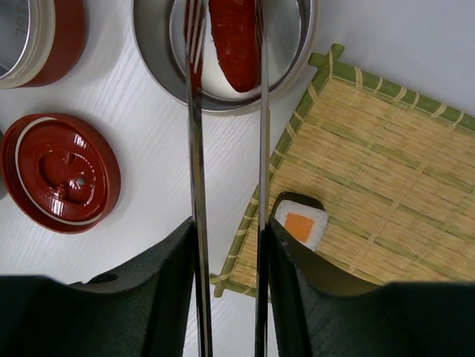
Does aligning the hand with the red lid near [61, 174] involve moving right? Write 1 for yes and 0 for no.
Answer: 0
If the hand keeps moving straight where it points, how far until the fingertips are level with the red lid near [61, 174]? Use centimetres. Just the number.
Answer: 10.7
